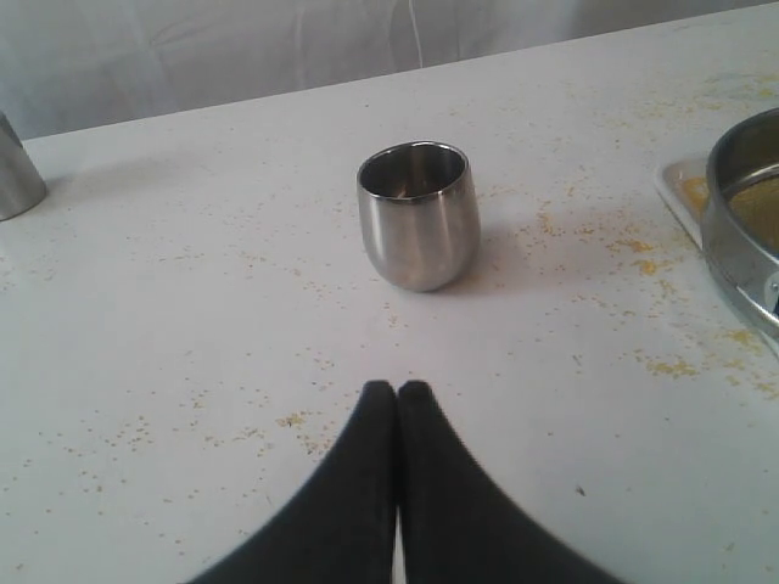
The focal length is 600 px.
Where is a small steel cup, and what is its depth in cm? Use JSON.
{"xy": [415, 185], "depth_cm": 39.1}
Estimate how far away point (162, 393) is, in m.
0.339
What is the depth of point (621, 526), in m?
0.241
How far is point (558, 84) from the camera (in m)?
0.586
